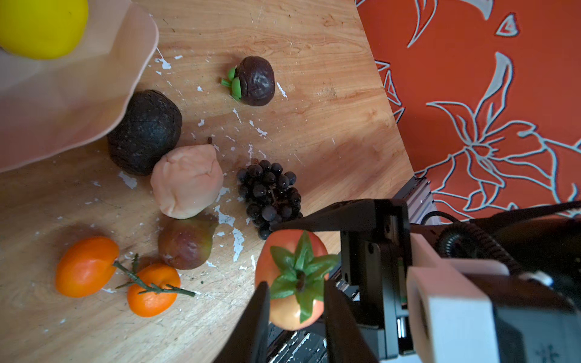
Q: Please give distance of the dark avocado at <145, 131> from the brown-green fruit at <185, 243>. Answer in inches. No need to be exact.
A: Approx. 4 inches.
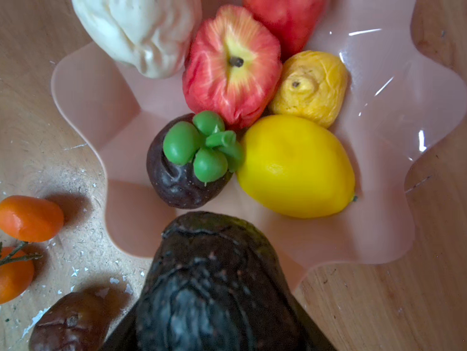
Q: Please give distance of the wrinkled yellow fruit at <311, 86> from the dark round fruit at <189, 165>. Answer in inches. No need to be exact.
A: Approx. 4 inches.
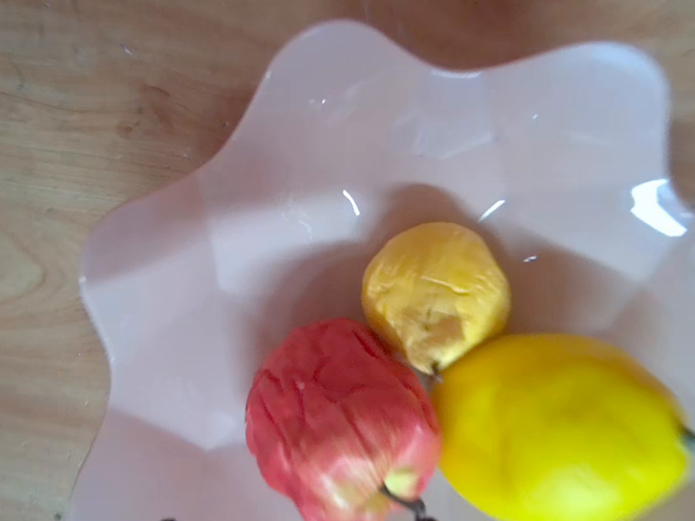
Q: Please give distance of the pale pink fruit bowl at <202, 299> from the small yellow fruit at <433, 293>. Answer in inches. No need to be exact.
A: Approx. 4 inches.
